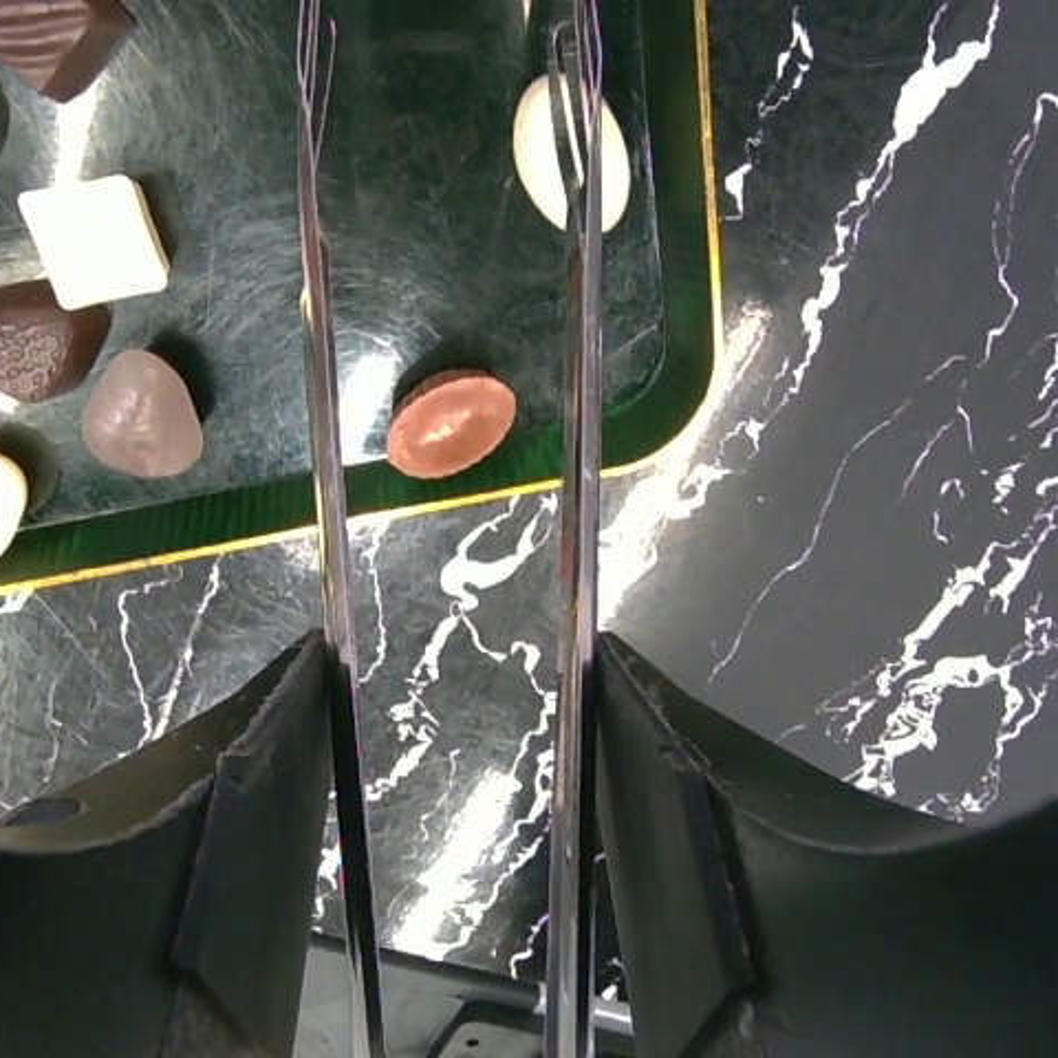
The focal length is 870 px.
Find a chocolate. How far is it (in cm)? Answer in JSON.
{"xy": [36, 347], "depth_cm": 21.9}
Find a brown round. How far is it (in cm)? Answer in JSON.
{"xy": [452, 419], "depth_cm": 23.3}
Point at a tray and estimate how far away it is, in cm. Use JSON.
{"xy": [448, 265], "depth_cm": 23.1}
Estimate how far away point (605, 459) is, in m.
0.25
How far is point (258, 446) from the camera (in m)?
0.25
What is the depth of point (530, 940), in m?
0.37
